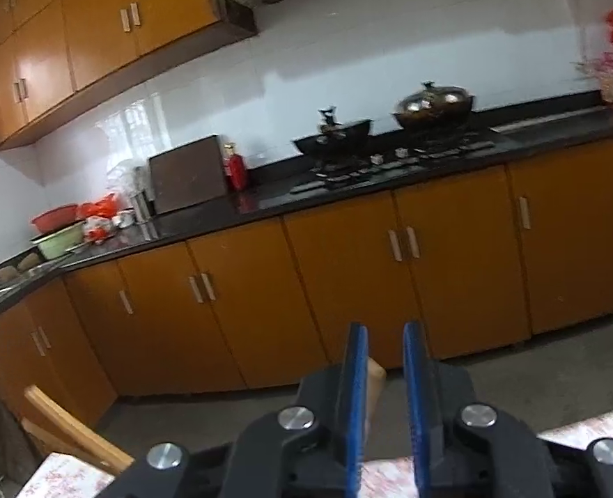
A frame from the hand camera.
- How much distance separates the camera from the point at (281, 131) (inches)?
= 75.8
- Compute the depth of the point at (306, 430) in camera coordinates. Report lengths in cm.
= 7.7
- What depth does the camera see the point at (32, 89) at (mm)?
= 1755
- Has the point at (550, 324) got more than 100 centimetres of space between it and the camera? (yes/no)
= yes
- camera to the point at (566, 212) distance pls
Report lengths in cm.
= 122.3
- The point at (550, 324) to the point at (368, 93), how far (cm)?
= 122.9
